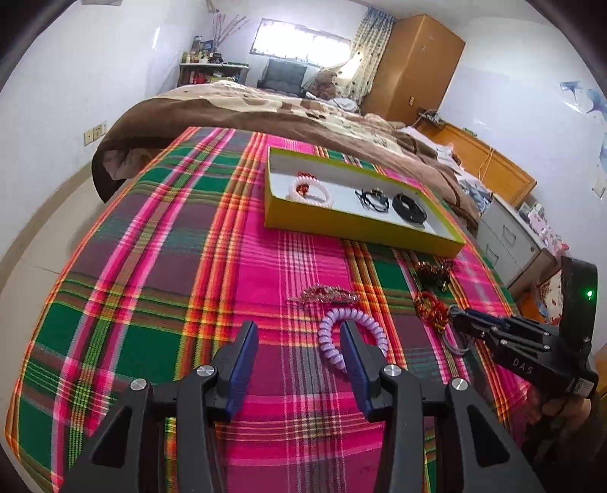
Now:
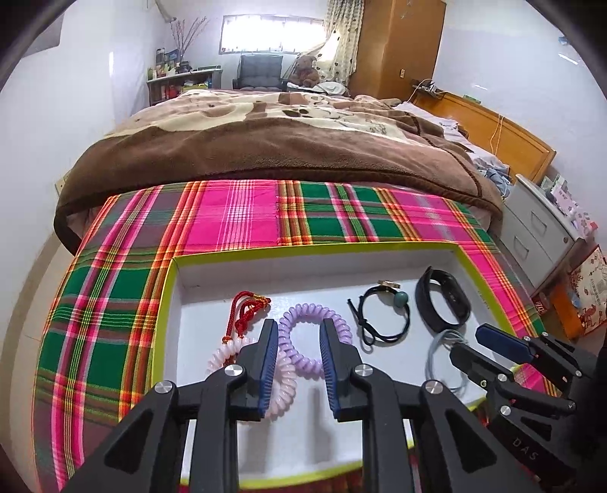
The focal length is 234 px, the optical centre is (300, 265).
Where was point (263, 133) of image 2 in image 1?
[291, 124]
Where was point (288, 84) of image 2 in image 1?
[307, 94]
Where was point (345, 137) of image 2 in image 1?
[353, 141]
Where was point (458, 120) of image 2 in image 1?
[454, 149]
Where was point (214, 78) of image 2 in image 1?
[242, 75]
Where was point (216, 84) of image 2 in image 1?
[242, 81]
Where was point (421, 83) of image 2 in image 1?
[426, 112]
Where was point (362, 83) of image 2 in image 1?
[374, 104]
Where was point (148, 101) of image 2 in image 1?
[177, 83]
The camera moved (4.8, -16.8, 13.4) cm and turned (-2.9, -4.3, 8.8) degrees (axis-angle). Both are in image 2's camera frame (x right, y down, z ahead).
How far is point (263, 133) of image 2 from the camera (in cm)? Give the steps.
In image 1: (291, 124)
Lens distortion: too large to triangulate
Depth by eye: about 60.0 cm
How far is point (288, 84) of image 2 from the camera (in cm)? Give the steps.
In image 1: (307, 94)
Lens distortion: too large to triangulate
Depth by eye: about 184.3 cm
